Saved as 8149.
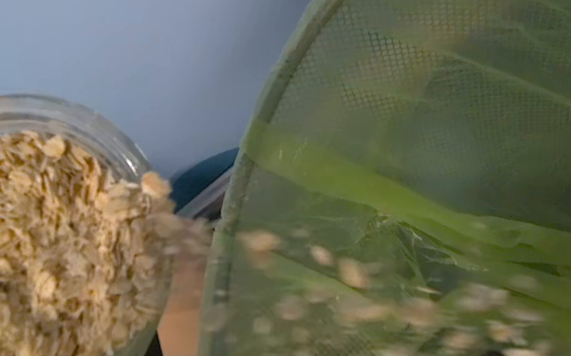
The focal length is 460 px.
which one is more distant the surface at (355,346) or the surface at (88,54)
The surface at (88,54)

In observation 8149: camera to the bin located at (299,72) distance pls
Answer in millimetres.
237 mm

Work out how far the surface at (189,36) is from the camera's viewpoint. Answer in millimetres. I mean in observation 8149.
485 mm

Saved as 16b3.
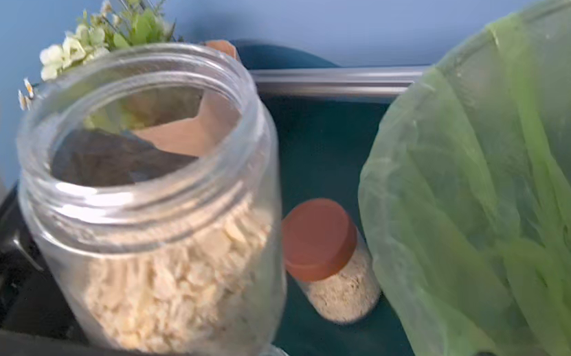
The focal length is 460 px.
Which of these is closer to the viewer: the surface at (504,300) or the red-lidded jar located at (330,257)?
The surface at (504,300)

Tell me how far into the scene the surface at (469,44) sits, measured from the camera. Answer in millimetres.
305 mm

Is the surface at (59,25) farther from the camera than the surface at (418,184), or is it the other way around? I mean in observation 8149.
The surface at (59,25)

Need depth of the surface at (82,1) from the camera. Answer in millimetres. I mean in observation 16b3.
754 mm

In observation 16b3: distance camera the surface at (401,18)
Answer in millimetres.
601 mm

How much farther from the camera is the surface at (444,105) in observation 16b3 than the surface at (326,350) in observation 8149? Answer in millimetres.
44 mm

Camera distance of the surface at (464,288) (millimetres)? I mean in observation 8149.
290 mm

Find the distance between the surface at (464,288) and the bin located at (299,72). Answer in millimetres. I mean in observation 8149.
155 mm

